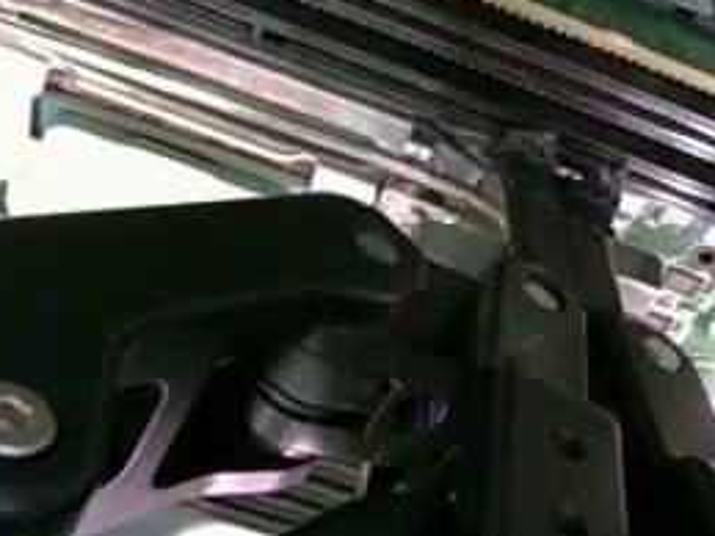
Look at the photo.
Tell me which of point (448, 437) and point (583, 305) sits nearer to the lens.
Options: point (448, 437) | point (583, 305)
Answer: point (448, 437)
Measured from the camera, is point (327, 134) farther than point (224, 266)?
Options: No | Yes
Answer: Yes
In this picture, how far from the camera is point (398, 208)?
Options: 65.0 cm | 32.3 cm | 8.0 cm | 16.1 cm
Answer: 16.1 cm
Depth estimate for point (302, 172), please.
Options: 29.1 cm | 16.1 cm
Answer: 16.1 cm
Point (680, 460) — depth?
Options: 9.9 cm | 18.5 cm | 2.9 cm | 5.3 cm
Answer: 9.9 cm
